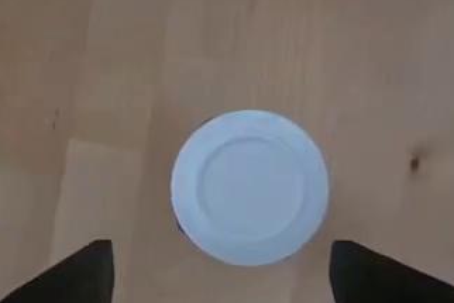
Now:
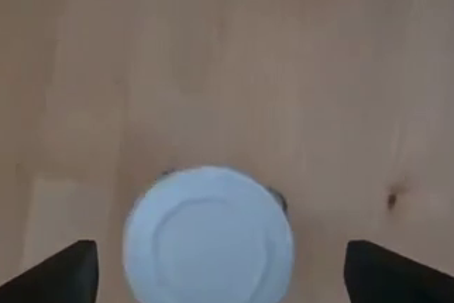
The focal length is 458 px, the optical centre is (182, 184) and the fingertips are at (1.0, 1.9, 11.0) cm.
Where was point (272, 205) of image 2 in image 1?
[312, 147]
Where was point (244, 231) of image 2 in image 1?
[284, 170]
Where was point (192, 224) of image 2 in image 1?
[236, 162]
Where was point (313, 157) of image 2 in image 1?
[339, 121]
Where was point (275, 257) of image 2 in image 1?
[312, 193]
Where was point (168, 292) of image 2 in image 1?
[211, 222]
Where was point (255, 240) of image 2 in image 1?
[295, 177]
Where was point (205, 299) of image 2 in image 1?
[245, 229]
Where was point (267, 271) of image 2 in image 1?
[304, 206]
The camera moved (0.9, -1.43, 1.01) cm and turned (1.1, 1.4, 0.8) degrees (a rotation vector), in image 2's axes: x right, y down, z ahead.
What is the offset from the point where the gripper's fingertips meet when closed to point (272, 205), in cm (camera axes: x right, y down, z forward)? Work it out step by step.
In image 1: (312, 147)
Lens distortion: small
With the camera's turn undone = (312, 147) rotated by (-1.1, -1.4, -0.8) degrees = (299, 154)
Parallax in y = 154 - 205 = -51 px
Pixels from centre = 154 - 184 = -30 px
Depth = (focal length * move down - pixels from centre * move ahead) / parallax = (458 * (-1.43) - (-30) * 1.01) / (-51) = (-654.94 - (-30.3)) / (-51) = -624.64 / (-51) = 12.2 cm
Right of the camera = (x - centre x) * depth / focal length = (272 - 182) * 12.2 / 458 = 2.4 cm
Down from the camera = (y - centre y) * depth / focal length = (205 - 184) * 12.2 / 458 = 0.6 cm
Offset = (right, down, depth) - fingertips = (2.4, 0.6, 12.2) - (1.0, 1.9, 11.0) = (1.4, -1.3, 1.2) cm
Is that point where the fingertips would close? no
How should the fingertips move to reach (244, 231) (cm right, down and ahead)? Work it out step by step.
In image 1: (284, 170)
Lens distortion: small
With the camera's turn undone = (284, 170) rotated by (-1.1, -1.4, -0.8) degrees = (272, 178)
Parallax in y = 178 - 231 = -53 px
Pixels from centre = 178 - 184 = -6 px
Depth = (focal length * move down - pixels from centre * move ahead) / parallax = (458 * (-1.43) - (-6) * 1.01) / (-53) = (-654.94 - (-6.06)) / (-53) = -648.88 / (-53) = 12.2 cm
Right of the camera = (x - centre x) * depth / focal length = (244 - 182) * 12.2 / 458 = 1.7 cm
Down from the camera = (y - centre y) * depth / focal length = (231 - 184) * 12.2 / 458 = 1.3 cm
Offset = (right, down, depth) - fingertips = (1.7, 1.3, 12.2) - (1.0, 1.9, 11.0) = (0.7, -0.6, 1.2) cm
Is that point where the fingertips would close? maybe
